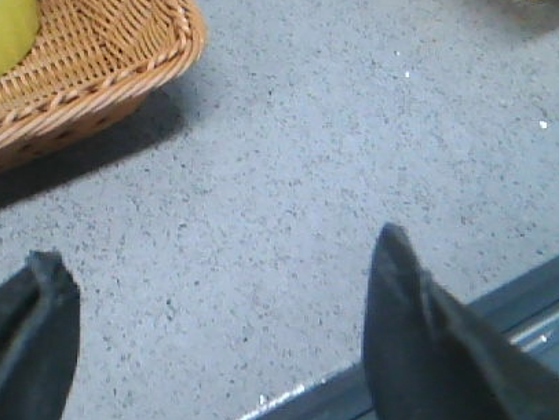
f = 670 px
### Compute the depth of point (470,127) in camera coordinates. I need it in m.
0.387 m

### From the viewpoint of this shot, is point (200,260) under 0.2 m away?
nope

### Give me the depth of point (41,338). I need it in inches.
3.7 in

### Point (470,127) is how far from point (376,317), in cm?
28.9 cm

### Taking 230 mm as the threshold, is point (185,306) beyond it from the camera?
yep

